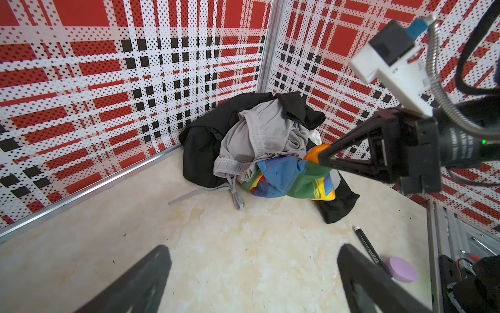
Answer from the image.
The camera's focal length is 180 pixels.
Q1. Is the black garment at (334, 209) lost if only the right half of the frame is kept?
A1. no

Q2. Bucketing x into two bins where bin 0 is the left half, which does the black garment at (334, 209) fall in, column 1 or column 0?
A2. column 1

